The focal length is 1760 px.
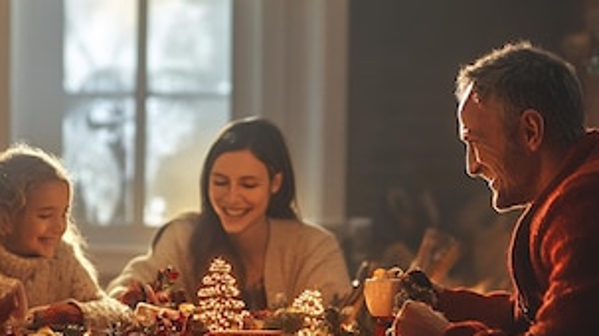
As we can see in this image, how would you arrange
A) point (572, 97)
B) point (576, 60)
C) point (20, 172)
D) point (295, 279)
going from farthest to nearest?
1. point (576, 60)
2. point (295, 279)
3. point (20, 172)
4. point (572, 97)

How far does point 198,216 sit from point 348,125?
213cm

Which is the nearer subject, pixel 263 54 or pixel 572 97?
pixel 572 97

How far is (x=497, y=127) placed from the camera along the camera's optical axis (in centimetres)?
305

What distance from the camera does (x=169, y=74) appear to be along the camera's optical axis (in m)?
7.10

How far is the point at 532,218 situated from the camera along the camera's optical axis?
9.64ft

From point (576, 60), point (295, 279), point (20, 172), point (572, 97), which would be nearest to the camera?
point (572, 97)

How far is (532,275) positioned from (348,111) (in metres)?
4.09

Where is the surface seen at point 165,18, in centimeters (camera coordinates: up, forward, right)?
(60, 709, -54)

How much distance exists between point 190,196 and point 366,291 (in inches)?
147

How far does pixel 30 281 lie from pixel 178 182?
3094 millimetres

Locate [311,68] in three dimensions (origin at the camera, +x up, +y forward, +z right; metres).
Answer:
(0.40, 7.04, 0.05)

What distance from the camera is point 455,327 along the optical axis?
9.28ft

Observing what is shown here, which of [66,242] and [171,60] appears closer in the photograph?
[66,242]

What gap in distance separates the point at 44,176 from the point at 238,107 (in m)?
3.17

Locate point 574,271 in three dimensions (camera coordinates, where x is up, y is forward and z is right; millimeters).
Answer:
(-158, 2676, 417)

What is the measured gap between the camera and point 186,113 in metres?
7.10

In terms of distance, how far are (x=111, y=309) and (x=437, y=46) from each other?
369 cm

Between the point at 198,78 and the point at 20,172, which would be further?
the point at 198,78

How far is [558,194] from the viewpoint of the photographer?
9.29 ft

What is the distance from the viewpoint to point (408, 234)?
23.0 ft

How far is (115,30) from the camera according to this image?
23.2ft

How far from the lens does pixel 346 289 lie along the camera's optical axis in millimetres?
4809
